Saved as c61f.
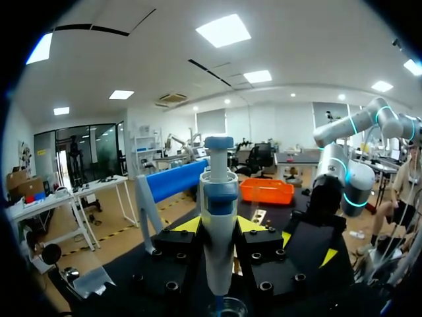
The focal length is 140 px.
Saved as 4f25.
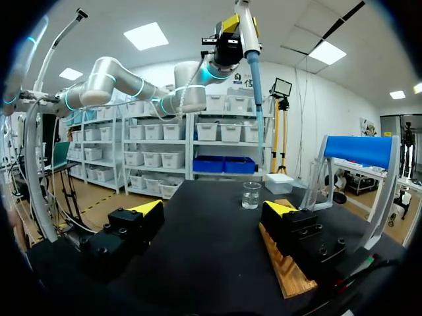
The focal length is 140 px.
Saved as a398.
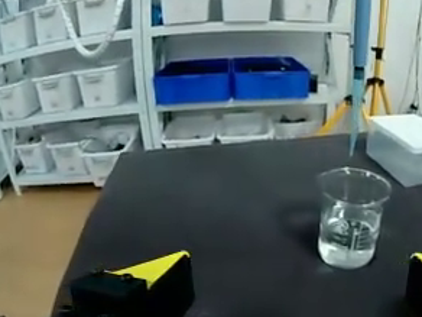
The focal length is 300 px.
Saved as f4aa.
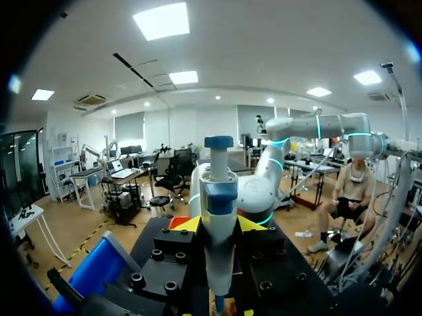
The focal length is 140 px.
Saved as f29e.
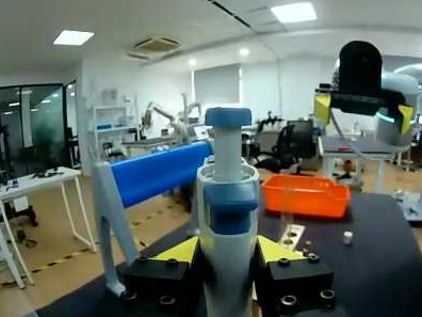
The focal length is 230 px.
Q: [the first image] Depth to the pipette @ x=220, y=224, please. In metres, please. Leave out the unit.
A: 0.08
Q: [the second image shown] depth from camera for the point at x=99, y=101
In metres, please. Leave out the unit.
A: 0.34
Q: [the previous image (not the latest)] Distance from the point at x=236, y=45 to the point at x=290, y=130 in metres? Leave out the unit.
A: 1.95
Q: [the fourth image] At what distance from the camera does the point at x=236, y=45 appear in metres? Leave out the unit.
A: 1.62
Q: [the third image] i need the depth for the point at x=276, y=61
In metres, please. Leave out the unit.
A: 1.98
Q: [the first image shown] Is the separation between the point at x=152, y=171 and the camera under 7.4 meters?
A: Yes
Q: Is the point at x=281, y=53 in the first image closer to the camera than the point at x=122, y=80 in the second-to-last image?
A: Yes
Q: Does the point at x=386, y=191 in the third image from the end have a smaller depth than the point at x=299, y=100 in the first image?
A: Yes
